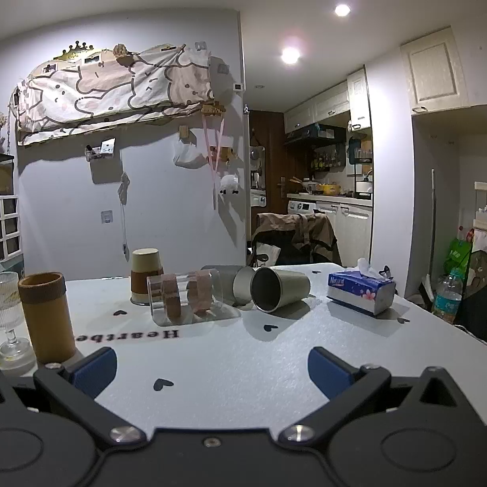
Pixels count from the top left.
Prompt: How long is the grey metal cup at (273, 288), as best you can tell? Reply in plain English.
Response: Approximately 4.5 inches.

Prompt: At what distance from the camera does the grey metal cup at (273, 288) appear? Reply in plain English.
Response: About 21.8 inches.

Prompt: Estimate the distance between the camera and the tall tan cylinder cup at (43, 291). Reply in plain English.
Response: It's roughly 13.7 inches from the lens.

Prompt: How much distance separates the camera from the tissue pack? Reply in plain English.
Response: That's 19.2 inches.

